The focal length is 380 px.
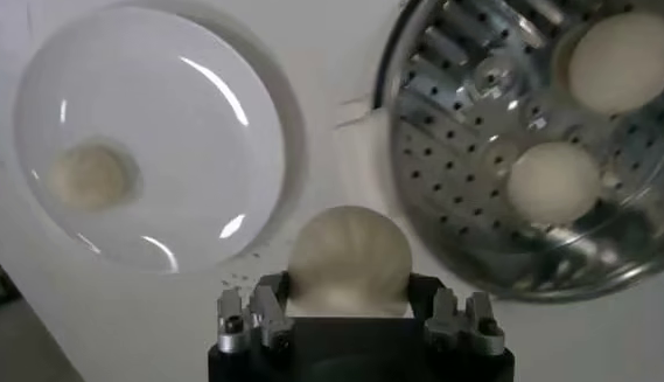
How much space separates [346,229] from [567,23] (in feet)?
0.86

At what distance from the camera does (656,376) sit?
53.6cm

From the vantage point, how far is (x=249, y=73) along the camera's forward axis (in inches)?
17.01

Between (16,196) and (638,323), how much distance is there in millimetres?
838

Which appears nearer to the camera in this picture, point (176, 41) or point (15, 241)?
point (176, 41)

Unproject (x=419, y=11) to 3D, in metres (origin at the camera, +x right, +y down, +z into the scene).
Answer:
(0.068, -0.141, 0.299)

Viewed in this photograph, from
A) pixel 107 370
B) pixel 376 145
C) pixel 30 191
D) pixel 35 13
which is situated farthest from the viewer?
pixel 107 370

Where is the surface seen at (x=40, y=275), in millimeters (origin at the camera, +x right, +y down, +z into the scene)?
(-406, 117, 523)

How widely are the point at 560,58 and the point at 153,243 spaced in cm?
51.2

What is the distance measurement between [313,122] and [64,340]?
0.49 metres

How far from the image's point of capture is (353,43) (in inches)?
17.62

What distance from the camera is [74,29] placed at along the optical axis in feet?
1.35

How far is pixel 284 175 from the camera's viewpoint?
0.50 metres

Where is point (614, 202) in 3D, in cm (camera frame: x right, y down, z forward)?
(27.3, 1.1, 36.8)

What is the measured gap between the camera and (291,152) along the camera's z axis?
0.49 metres

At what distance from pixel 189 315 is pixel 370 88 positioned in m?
0.41

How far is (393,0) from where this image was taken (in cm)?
43.5

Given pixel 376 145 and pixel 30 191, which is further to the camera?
pixel 30 191

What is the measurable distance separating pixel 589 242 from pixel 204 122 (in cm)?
43.3

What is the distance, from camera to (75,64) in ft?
1.41

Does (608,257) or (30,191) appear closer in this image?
(608,257)

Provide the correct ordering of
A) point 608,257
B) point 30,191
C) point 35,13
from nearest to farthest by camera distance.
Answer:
point 608,257 → point 35,13 → point 30,191

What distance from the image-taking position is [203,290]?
0.55 meters
